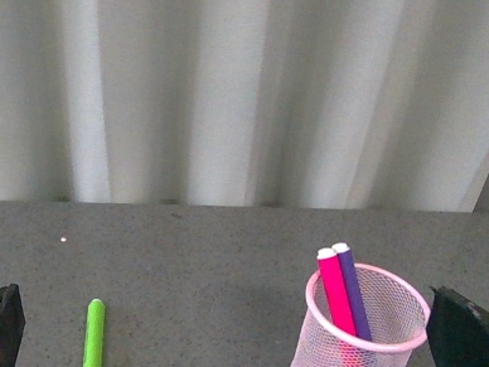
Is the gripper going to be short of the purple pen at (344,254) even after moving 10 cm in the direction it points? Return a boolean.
true

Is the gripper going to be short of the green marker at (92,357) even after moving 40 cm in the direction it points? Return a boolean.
false

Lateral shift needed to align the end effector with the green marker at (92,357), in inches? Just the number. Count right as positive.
-3.1

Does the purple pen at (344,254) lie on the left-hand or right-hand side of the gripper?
right

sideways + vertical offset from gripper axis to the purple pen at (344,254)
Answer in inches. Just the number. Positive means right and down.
4.6, 6.0

